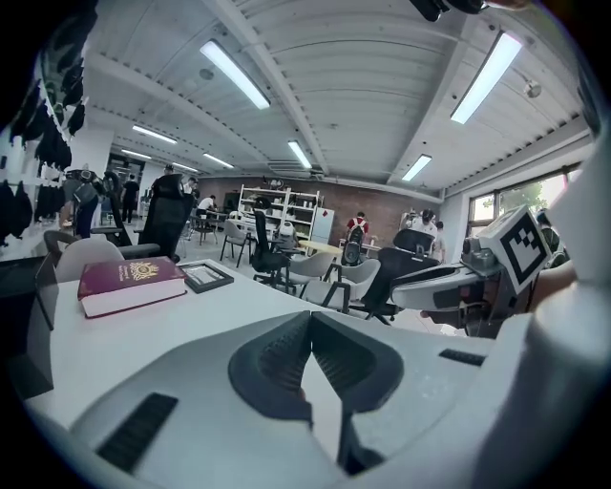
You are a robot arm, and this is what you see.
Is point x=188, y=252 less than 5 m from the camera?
yes
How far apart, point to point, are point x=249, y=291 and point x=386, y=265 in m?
~1.06 m
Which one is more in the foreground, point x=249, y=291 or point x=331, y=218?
point x=249, y=291
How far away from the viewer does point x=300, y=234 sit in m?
~4.22 m
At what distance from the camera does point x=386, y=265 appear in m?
~1.06 m
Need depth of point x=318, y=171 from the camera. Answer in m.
~4.17 m
